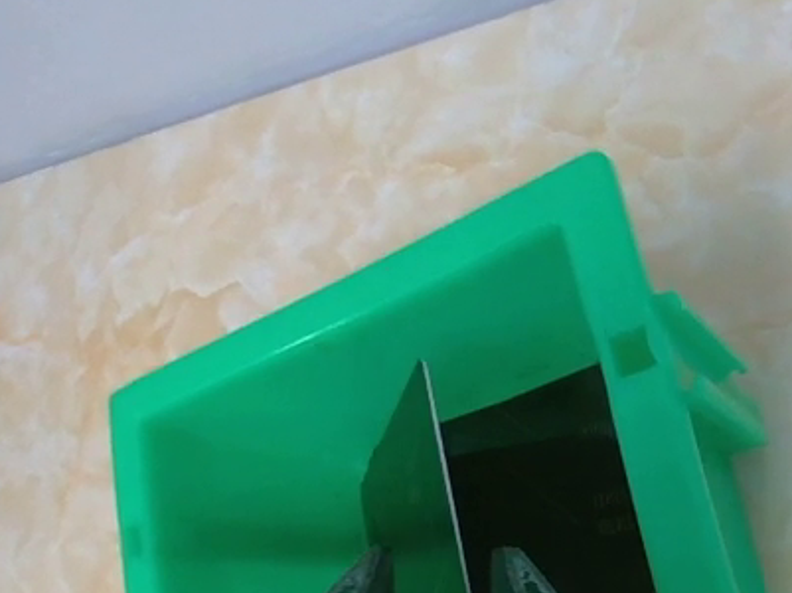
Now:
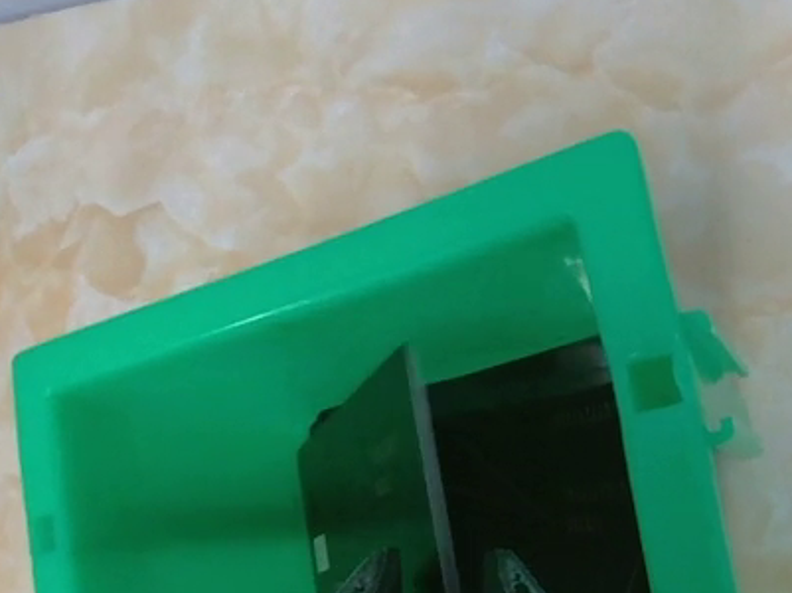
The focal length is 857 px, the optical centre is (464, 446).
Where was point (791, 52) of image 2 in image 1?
[777, 96]
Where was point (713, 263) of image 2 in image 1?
[722, 286]
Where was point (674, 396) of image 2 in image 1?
[649, 361]
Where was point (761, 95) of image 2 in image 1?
[754, 136]
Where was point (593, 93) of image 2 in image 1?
[606, 151]
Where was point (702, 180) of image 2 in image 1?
[707, 215]
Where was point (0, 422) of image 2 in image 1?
[103, 485]
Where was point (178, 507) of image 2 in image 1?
[249, 523]
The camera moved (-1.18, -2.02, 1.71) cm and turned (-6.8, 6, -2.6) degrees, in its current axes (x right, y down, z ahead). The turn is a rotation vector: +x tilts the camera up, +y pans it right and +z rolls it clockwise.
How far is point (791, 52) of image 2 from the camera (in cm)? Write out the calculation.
Same point in image 1: (777, 96)
Lens distortion: small
Without the rotation = (777, 96) rotated by (6.8, -6, 2.6) degrees = (711, -2)
Disparity in x = 711 - 791 = -80 px
Pixels from centre = 711 - 464 = 247 px
Depth = (focal length × move right - pixels from centre × move ahead) / disparity = (857 × (-1.18) - 247 × 1.71) / (-80) = (-1011.26 - 422.37) / (-80) = -1433.63 / (-80) = 17.9 cm
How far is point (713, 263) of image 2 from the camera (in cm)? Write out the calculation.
Same point in image 1: (722, 286)
Lens distortion: small
Without the rotation = (722, 286) rotated by (6.8, -6, 2.6) degrees = (642, 194)
Disparity in x = 642 - 713 = -71 px
Pixels from centre = 642 - 464 = 178 px
Depth = (focal length × move right - pixels from centre × move ahead) / disparity = (857 × (-1.18) - 178 × 1.71) / (-71) = (-1011.26 - 304.38) / (-71) = -1315.64 / (-71) = 18.5 cm
